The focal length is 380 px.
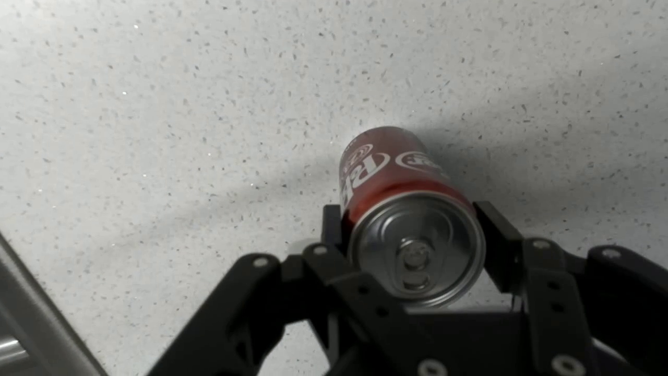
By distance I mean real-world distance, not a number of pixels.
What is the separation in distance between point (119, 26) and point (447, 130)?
198 mm

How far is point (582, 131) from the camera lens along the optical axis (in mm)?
235

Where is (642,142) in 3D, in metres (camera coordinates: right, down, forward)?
(0.191, -0.026, 0.238)

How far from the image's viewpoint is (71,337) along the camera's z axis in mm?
289

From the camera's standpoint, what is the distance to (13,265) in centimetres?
26.5

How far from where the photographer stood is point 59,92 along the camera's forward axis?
0.224 m

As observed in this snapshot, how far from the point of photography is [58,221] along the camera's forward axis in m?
0.254

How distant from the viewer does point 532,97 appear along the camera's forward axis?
22.7 cm

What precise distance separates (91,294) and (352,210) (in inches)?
9.15

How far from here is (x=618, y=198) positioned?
0.826ft

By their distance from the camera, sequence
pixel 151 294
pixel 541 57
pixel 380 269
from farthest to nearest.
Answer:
1. pixel 151 294
2. pixel 541 57
3. pixel 380 269

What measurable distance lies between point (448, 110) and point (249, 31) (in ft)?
0.407

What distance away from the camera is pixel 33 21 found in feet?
0.690

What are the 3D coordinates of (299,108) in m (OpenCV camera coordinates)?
(-0.023, -0.045, 0.229)

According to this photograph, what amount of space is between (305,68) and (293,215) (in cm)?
9.5

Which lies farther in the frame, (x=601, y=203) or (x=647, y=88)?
(x=601, y=203)

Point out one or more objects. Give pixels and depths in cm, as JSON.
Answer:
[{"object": "can", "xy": [386, 173], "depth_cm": 15.7}]

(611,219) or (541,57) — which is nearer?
(541,57)
